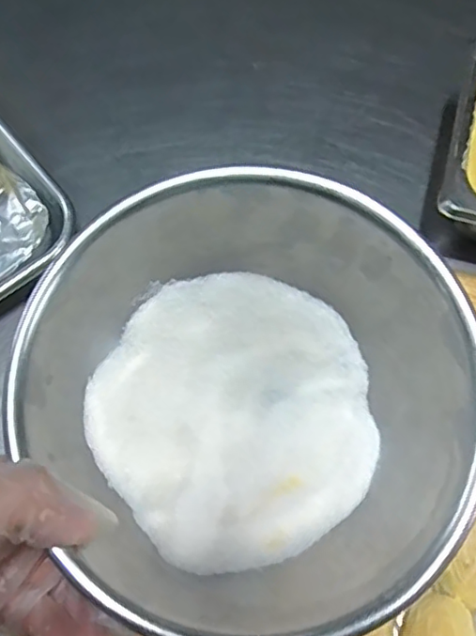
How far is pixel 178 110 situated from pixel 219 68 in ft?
0.167

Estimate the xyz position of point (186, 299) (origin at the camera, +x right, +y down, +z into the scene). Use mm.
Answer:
(-25, -9, 279)

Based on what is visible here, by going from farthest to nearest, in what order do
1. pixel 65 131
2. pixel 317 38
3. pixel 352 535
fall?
pixel 317 38 > pixel 65 131 > pixel 352 535

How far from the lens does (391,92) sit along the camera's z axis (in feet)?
1.631

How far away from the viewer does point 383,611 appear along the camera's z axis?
19.5 centimetres

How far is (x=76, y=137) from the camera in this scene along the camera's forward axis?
0.456 metres

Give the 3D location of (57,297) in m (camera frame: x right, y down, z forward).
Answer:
(-0.073, -0.008, 0.232)

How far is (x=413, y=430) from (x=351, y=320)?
0.186 feet

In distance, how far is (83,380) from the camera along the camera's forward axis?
255 mm

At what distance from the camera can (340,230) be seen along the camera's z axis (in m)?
0.247

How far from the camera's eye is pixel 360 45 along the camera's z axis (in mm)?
509

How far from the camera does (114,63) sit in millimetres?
475

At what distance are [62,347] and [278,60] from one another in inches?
14.00

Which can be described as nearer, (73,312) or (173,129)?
(73,312)

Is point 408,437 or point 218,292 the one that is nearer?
point 408,437

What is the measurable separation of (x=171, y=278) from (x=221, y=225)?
0.036 metres

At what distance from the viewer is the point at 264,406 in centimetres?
27.6

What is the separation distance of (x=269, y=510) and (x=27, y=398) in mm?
110

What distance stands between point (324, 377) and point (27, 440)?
0.438 feet

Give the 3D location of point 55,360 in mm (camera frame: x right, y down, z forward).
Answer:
(-76, 18, 238)

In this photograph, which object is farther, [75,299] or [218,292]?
[218,292]

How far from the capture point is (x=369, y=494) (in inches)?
9.83

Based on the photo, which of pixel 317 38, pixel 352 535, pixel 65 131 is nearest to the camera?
pixel 352 535
